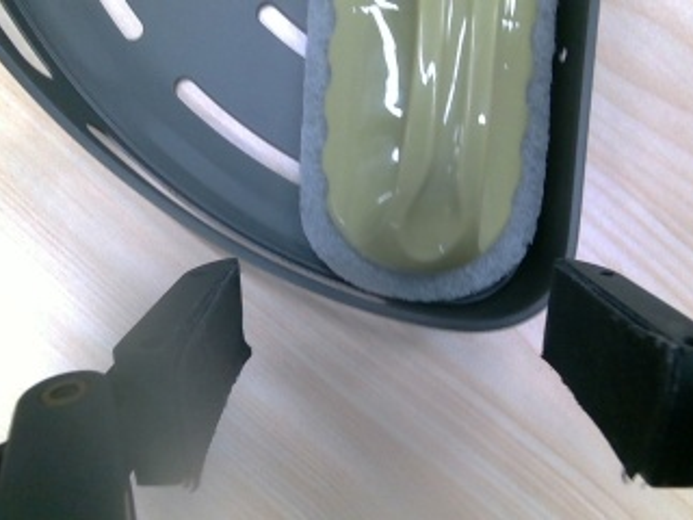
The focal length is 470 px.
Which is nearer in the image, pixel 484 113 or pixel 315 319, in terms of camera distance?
pixel 484 113

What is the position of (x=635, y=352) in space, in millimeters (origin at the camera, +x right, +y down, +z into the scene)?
(45, 14, 72)

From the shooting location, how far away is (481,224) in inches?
5.46

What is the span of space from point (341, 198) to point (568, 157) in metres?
0.073

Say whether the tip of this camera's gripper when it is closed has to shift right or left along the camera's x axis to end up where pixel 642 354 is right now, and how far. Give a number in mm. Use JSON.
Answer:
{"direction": "right", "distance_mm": 35}

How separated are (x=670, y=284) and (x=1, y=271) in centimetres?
25.7

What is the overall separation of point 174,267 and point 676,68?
0.667 ft

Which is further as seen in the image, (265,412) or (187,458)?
(265,412)

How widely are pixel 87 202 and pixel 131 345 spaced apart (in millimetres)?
129

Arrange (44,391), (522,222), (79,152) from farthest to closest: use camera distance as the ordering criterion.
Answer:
(79,152) → (522,222) → (44,391)

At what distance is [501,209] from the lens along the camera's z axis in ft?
0.474

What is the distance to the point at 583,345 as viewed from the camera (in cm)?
8.6

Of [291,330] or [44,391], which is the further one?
[291,330]

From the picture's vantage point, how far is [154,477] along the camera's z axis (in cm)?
7.2

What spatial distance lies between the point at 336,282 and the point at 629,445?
0.334 feet

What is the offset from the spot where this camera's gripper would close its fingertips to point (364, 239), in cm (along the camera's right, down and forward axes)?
(-0.5, -1.3, 2.9)

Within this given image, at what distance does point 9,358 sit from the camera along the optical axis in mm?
181

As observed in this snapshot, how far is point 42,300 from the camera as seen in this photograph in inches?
7.04

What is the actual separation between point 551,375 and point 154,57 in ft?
0.633

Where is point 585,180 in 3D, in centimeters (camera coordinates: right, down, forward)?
(9.1, -3.0, 17.7)

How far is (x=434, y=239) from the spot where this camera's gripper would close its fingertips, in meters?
0.028

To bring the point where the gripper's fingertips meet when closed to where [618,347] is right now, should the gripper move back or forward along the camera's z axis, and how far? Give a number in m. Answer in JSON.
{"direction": "back", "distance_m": 0.036}

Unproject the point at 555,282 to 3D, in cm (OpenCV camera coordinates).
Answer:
(4.3, 0.5, 9.5)

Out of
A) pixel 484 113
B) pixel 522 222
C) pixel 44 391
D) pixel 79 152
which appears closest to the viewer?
pixel 44 391

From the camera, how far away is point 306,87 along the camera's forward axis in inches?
6.24

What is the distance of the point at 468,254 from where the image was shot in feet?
0.455

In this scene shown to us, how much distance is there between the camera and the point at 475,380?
185mm
